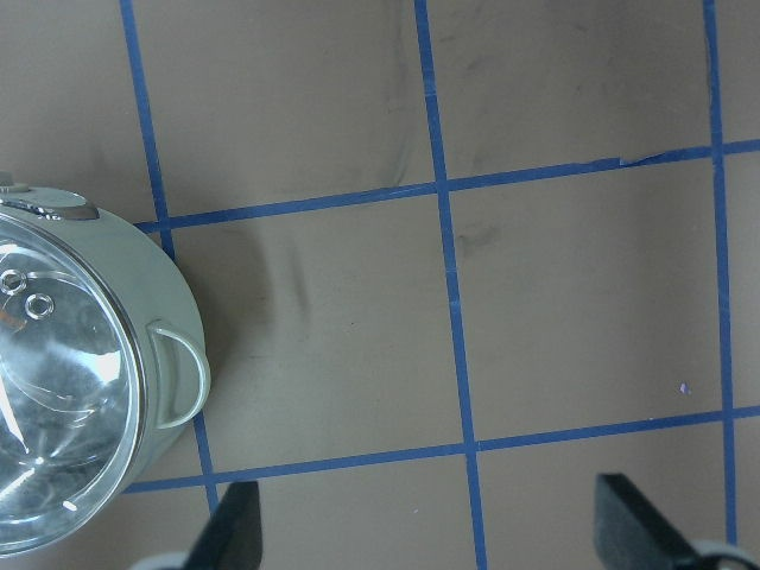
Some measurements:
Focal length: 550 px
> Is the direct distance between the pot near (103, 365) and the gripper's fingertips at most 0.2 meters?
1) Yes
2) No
2) No
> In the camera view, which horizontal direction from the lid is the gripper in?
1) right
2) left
1) right
